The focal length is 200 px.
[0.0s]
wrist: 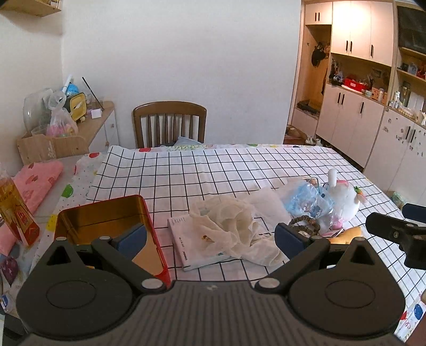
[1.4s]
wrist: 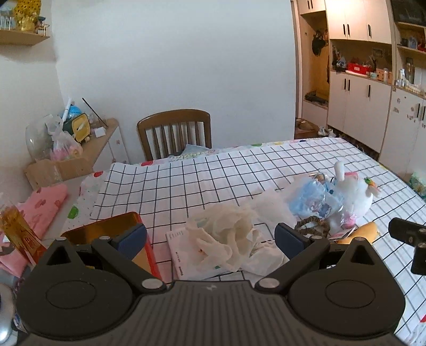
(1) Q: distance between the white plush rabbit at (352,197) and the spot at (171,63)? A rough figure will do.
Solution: 116 centimeters
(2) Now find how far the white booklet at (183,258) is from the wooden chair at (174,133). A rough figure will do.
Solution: 105 centimeters
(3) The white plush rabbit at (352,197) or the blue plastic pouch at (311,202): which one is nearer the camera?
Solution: the white plush rabbit
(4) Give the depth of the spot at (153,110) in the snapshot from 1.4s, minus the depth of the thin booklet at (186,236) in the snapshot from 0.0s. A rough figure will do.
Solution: 84 centimeters
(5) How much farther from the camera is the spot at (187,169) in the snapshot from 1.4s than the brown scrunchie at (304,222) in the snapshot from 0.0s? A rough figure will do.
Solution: 19 centimeters
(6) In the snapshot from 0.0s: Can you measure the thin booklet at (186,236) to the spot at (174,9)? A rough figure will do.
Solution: 125 centimeters
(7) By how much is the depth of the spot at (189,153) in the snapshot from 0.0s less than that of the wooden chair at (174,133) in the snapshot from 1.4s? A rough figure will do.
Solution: 61 centimeters
